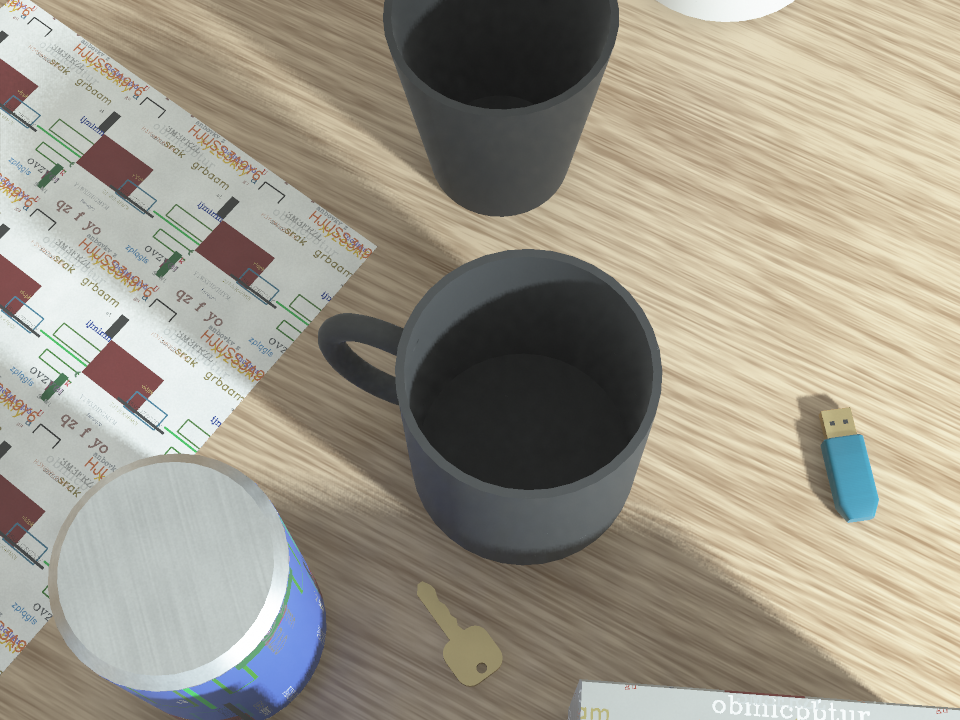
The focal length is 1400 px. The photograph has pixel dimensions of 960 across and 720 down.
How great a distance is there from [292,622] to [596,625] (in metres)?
0.131

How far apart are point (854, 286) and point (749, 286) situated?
0.142 feet

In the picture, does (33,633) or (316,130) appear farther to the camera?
(316,130)

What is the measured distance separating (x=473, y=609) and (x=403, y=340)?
121 mm

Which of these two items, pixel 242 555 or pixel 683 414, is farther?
pixel 683 414

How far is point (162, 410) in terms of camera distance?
559mm

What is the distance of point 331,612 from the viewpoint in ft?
1.737

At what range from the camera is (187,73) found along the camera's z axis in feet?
2.021

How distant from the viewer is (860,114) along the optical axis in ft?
1.985

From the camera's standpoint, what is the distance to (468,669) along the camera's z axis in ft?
1.701

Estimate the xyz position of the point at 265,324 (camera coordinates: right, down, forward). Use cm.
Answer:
(-8.8, -1.5, 57.2)

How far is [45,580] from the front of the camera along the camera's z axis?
1.755 ft

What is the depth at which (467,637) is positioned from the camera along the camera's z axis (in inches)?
20.58

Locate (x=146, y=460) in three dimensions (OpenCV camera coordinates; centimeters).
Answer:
(-10.5, 3.2, 44.0)

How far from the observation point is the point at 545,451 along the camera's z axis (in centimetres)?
54.7

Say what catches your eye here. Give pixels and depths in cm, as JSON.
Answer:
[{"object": "mug", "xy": [516, 399], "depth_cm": 55.5}, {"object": "plug", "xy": [848, 466], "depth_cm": 53.8}]

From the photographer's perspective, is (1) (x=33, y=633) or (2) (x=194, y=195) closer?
(1) (x=33, y=633)

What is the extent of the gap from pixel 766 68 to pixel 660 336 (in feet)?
0.450
